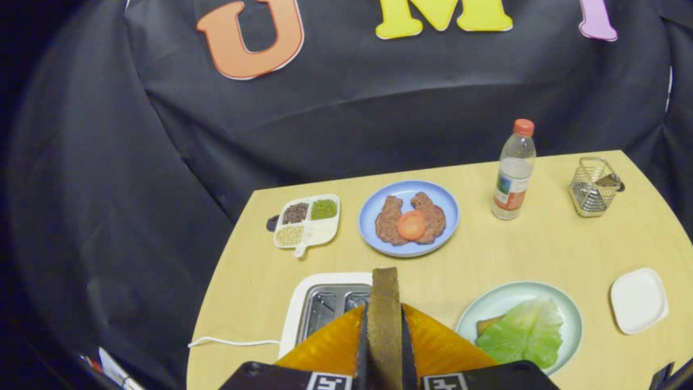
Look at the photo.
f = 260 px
Kindly provide the distance between the bread slice near <386, 330> and the toaster near <326, 304>.

19.2 cm

Kindly provide the distance between the point at <274, 312> and the pale green plate near <566, 301>.

51.2 cm

Kindly provide the distance between the point at <243, 117> and the point at <251, 119>.

2.7 cm

Kindly provide the distance between the point at <506, 82> and the point at <272, 199>.

74.5 cm

Kindly provide the distance between the point at <363, 219> and the point at <243, 198>.

53.3 cm

Is the bread slice near <386, 330> nearer to the point the photo was taken from than the pale green plate near <566, 301>? Write 1 for yes and 0 for no.

1

what depth is the point at <243, 117> at

68.9 cm

